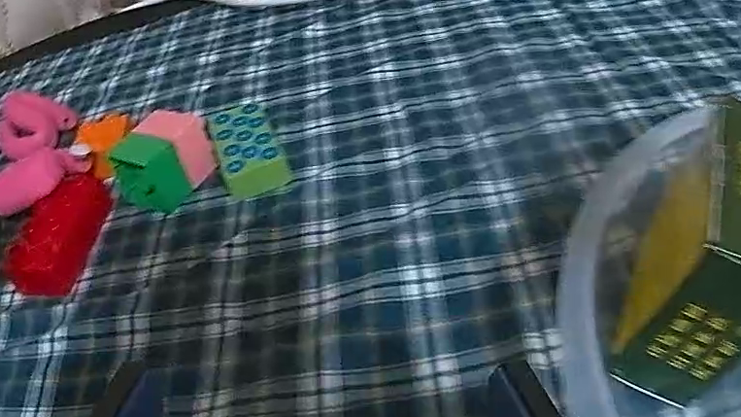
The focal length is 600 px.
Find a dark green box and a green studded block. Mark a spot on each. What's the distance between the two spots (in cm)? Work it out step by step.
Dark green box: at (721, 256), depth: about 11.3 cm
Green studded block: at (252, 163), depth: about 26.9 cm
Gap across the image: about 12.6 cm
Depth gap = 26.9 - 11.3 = 15.6 cm
Distance = sqrt(gap across the image^2 + depth gap^2) = sqrt(12.6^2 + 15.6^2) = 20.1 cm
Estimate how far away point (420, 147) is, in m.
0.273
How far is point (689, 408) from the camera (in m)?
0.152
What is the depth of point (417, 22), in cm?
36.9
